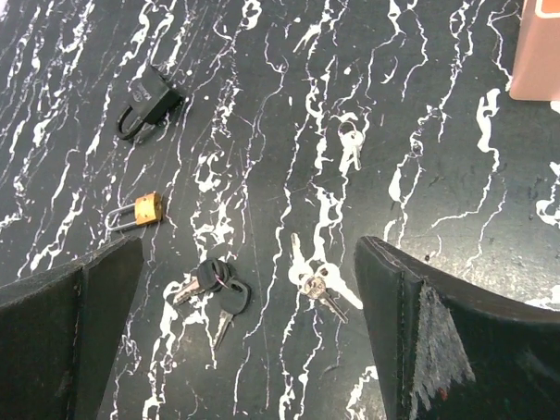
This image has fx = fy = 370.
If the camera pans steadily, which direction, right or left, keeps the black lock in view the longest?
left
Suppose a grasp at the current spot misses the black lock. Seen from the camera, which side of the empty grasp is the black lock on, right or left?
left
